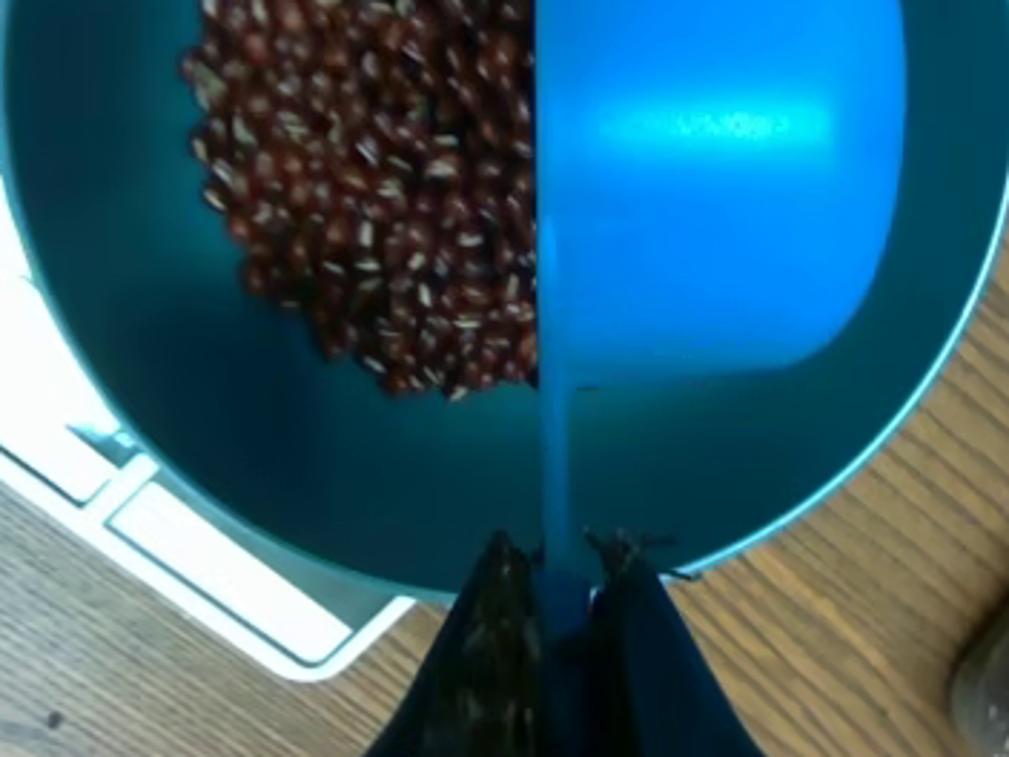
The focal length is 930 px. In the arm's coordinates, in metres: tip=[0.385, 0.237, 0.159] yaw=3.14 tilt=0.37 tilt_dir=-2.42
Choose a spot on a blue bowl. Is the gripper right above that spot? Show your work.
Blue bowl: at (379, 480)
Going straight down, the gripper lands at: (447, 329)
Offset right in the picture ≈ -0.017 m
Offset up in the picture ≈ -0.024 m
Picture right, in the arm's axes = (cos(yaw), sin(yaw)) = (cos(3.14), sin(3.14)) = (-1.000, 0.002)
Picture up, in the arm's axes = (-sin(yaw), cos(yaw)) = (-0.002, -1.000)
Move = offset right × picture right + offset up × picture up = -0.017 × (-1.000, 0.002) + (-0.024) × (-0.002, -1.000) = (0.017, 0.024) m
Target = tip + move = (0.385, 0.237) + (0.017, 0.024) = (0.402, 0.261) m
Length of the move = √(0.017² + 0.024²) = 0.029 m
Lined up (within 0.02 m)? 0.029 ≥ 0.02, so no
